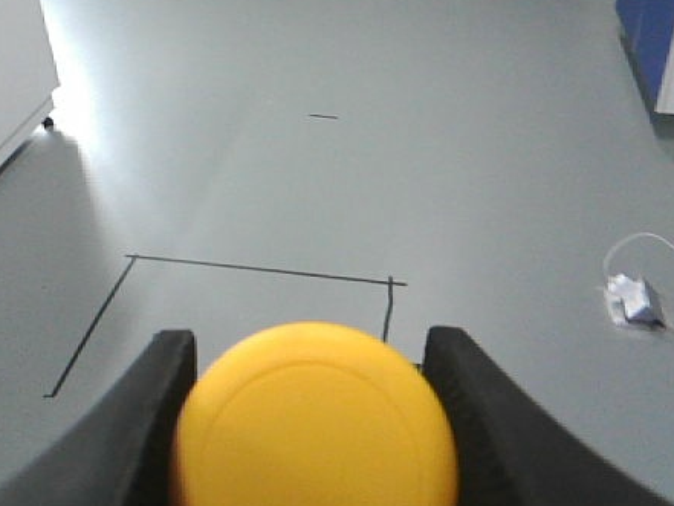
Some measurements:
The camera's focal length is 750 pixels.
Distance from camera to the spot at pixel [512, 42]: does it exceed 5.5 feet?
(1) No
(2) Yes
(2)
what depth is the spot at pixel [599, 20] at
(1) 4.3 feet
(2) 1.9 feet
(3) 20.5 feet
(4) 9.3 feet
(4)
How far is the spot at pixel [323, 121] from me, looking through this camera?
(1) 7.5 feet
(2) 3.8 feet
(1)
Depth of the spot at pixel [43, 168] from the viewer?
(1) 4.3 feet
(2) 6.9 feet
(2)
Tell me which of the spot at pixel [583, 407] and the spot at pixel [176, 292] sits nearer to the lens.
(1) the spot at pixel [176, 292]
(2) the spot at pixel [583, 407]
(2)
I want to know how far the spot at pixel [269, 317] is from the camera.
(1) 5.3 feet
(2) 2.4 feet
(1)
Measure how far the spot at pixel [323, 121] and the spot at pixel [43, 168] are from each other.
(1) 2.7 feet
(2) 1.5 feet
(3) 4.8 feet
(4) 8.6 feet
(1)
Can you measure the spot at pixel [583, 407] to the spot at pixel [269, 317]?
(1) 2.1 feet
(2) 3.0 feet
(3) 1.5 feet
(1)
